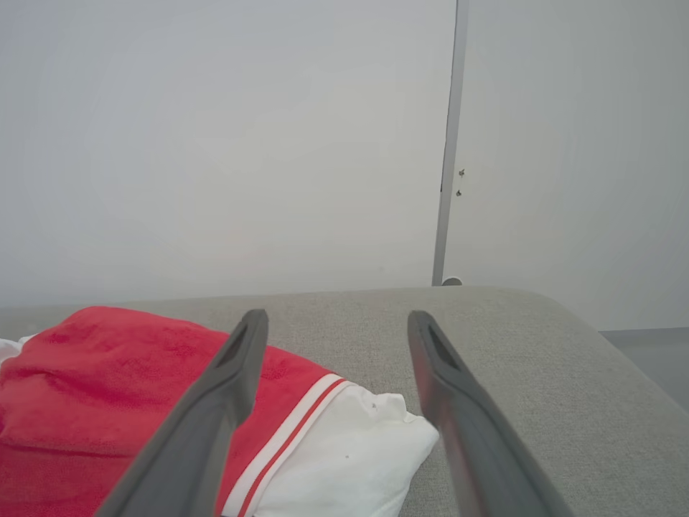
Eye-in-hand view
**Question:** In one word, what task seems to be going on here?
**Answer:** Folding

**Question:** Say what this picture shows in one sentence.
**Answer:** A two-fingered gripper is held near a red and white cloth item on a grey surface, in front of a pale background.

**Question:** Please determine how far apart the spot at pixel column 434, row 116 and the point near column 347, row 459 are. Tell me briefly.
**Answer:** My estimate is 52.1 cm.

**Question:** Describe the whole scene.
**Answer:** A red and white piece of fabric lies crumpled on a grey surface with a rounded corner. Two dark gripper fingers reach in from the bottom of the view. Behind the surface is a plain pale wall or panel with a grey vertical strip.

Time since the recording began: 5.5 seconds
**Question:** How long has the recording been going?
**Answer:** 5.5 seconds

